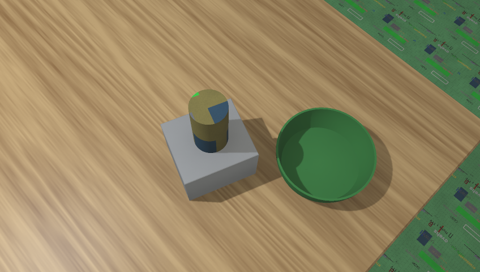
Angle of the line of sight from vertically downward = 25°
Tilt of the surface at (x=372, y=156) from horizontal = 81°
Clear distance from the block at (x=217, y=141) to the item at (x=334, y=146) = 0.7 in
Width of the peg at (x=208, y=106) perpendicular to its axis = 1.2 in
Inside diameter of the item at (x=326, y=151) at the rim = 3.4 in
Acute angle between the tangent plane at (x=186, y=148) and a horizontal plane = 0°
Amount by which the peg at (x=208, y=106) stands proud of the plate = 2.1 in
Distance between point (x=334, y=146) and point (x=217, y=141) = 5.1 in
